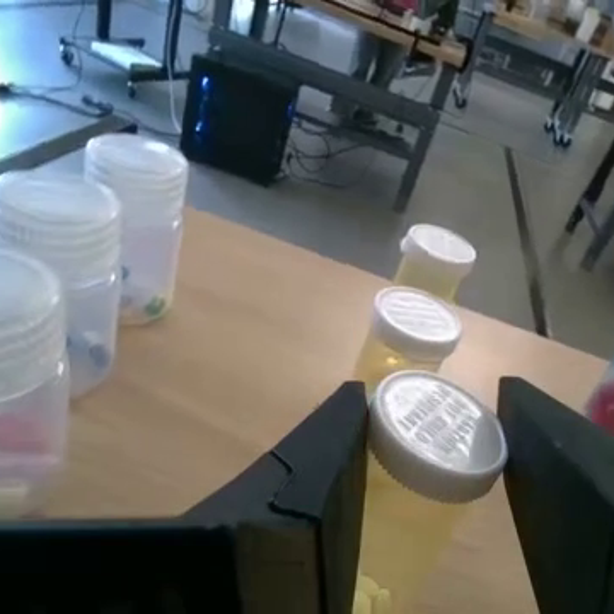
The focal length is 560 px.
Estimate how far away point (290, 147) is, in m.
3.192
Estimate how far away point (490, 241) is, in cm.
302.9
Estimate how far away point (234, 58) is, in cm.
250.1
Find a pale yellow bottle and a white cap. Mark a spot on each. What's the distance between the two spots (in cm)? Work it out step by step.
Pale yellow bottle: pixel (435, 249), depth ≈ 19.6 cm
White cap: pixel (435, 432), depth ≈ 9.5 cm
Offset in the image plane ≈ 4.3 cm
Depth offset = 19.6 − 9.5 = 10.1 cm
Straight-line distance = √(offset in the image plane² + depth offset²) = √(4.3² + 10.1²) = 11.0 cm
